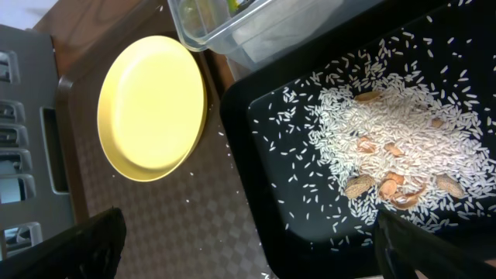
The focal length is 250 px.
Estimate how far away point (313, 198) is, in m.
0.236
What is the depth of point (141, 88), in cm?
34.1
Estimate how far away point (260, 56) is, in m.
0.249
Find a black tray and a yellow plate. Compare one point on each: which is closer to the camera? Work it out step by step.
Black tray: at (302, 258), depth ~ 23.8 cm
Yellow plate: at (152, 103), depth ~ 33.2 cm
Comparison: 23.8 < 33.2
Closer to the camera: black tray
